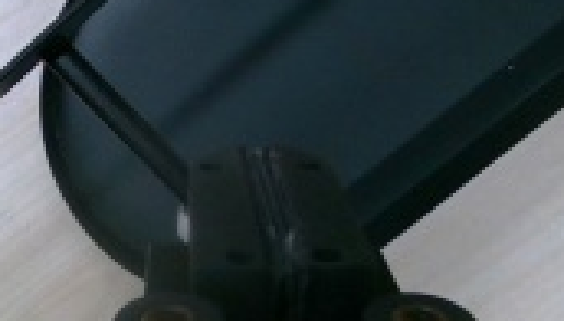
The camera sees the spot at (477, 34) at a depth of 30.3 cm.
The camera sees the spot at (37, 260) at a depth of 28.6 cm.
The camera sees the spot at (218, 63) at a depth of 28.7 cm.
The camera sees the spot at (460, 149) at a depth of 30.9 cm.
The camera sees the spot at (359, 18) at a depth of 29.4 cm.
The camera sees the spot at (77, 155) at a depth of 28.2 cm.
